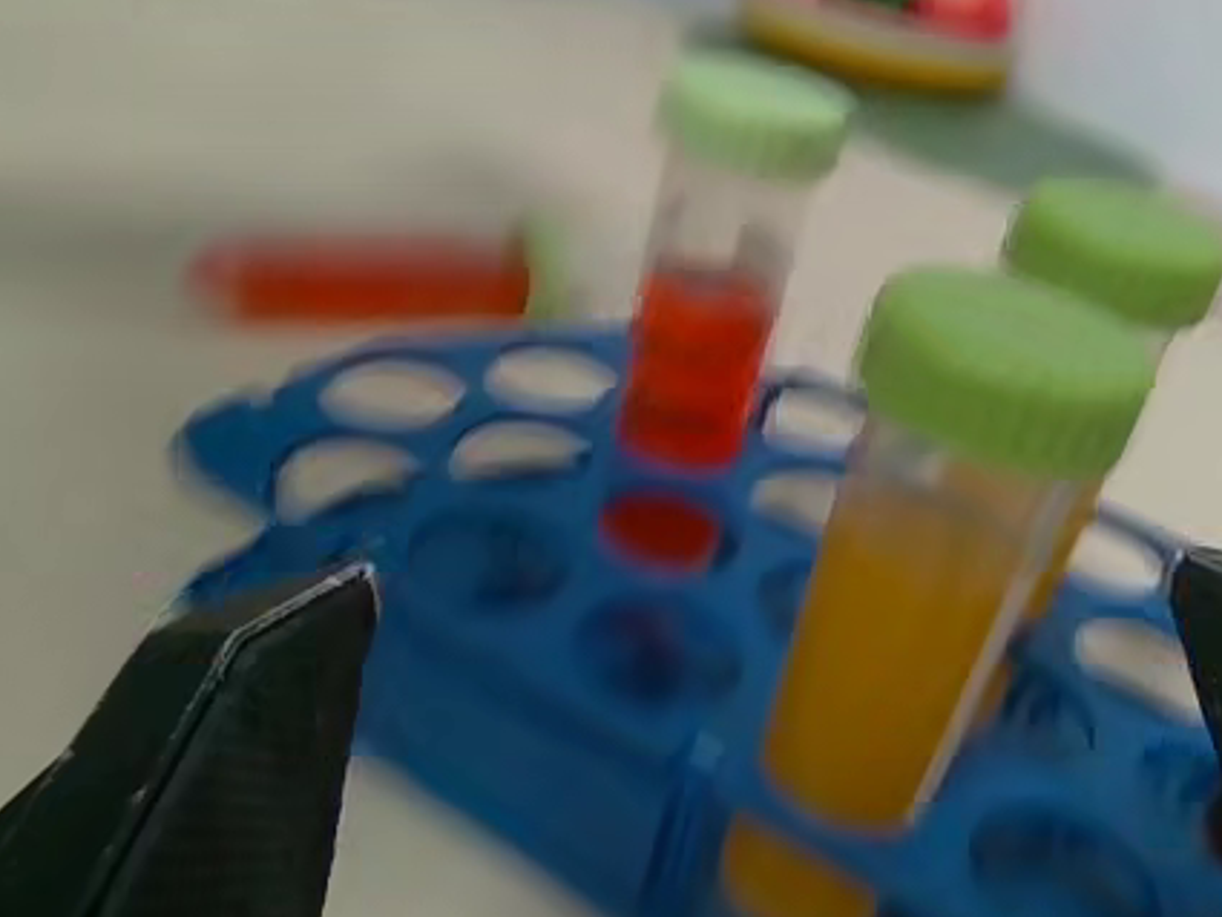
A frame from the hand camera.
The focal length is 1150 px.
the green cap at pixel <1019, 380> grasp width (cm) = 3.2
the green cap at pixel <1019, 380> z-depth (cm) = 12.5
